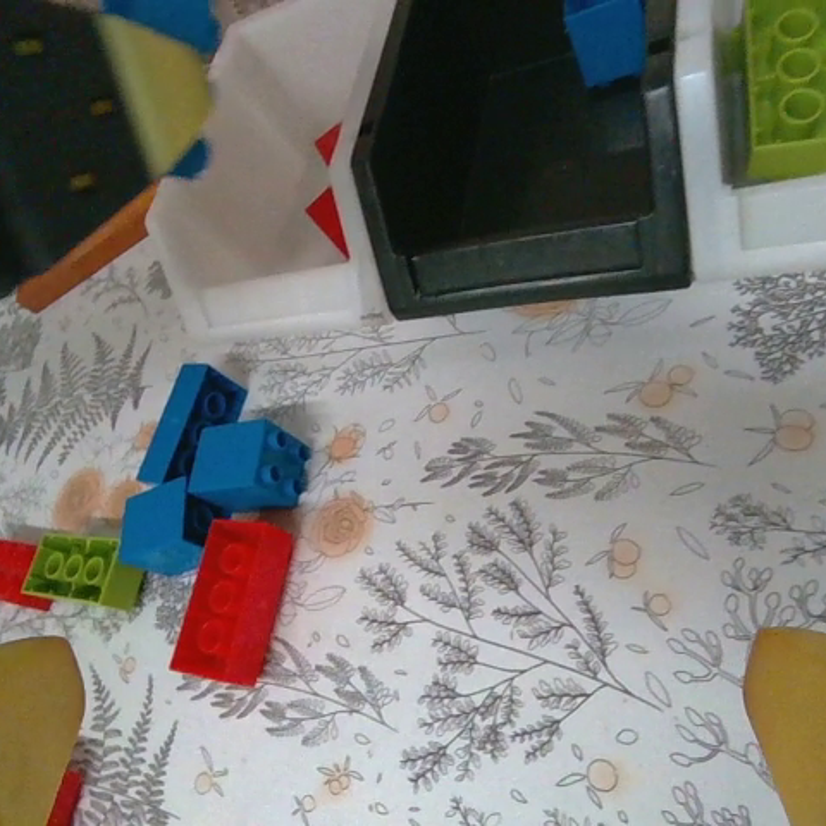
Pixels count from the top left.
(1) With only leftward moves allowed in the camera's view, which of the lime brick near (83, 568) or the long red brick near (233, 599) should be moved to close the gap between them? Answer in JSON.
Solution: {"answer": "the long red brick"}
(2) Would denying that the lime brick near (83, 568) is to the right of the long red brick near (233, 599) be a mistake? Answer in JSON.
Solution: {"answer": "no"}
